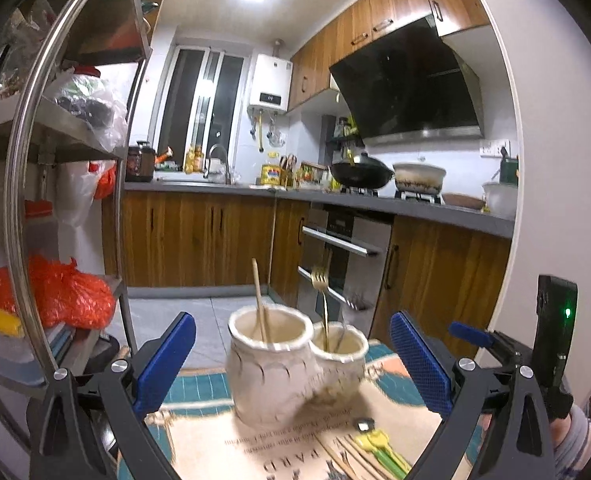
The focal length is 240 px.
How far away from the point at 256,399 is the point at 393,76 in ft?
4.774

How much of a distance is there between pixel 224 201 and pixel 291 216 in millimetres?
459

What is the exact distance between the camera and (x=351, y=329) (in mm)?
301

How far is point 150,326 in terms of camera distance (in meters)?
1.144

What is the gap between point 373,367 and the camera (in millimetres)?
353

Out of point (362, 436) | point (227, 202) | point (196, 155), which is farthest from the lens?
point (196, 155)

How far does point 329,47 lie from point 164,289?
2.082 m

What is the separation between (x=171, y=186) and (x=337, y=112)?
1439 mm

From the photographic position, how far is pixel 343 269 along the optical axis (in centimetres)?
97.9

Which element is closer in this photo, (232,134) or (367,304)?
(367,304)

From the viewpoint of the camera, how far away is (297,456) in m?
0.183

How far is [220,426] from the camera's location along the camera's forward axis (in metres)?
0.210

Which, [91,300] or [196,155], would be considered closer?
[91,300]

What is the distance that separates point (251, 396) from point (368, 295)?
71.0 cm

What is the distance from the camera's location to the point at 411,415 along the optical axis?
24.0 cm

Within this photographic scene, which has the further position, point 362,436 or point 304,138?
point 304,138

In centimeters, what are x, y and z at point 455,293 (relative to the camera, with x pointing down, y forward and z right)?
(13.3, 52.0, 41.6)

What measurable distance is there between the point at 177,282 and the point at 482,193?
1867 mm

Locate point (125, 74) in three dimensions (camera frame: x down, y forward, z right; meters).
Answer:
(-1.208, 1.111, -1.209)

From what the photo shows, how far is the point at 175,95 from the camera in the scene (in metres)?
1.783

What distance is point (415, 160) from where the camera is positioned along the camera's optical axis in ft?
4.163

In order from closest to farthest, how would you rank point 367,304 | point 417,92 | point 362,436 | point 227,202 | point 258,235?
point 362,436, point 367,304, point 417,92, point 227,202, point 258,235

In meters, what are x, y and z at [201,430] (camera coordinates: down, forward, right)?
(0.215, 0.196, -0.105)
